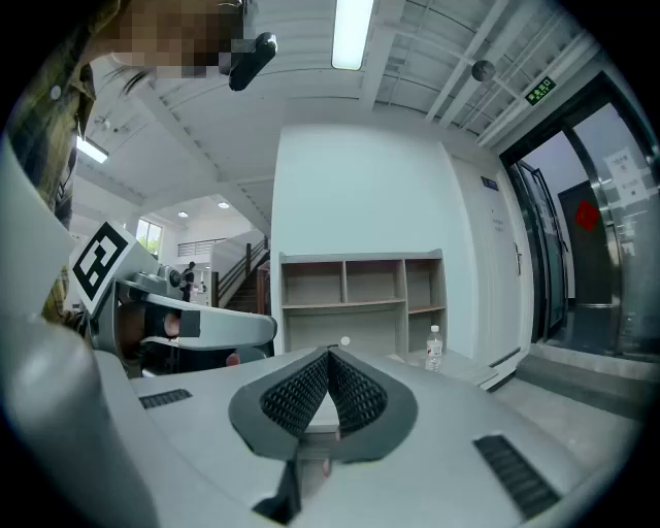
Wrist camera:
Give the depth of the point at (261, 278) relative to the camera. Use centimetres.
373.2 centimetres

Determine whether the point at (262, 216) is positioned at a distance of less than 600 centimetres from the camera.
yes

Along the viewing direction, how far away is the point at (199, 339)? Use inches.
3.3 inches

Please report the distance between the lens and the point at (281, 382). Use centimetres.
6.3 centimetres

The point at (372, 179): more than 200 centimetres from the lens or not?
no

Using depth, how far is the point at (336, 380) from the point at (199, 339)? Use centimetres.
9.9 centimetres

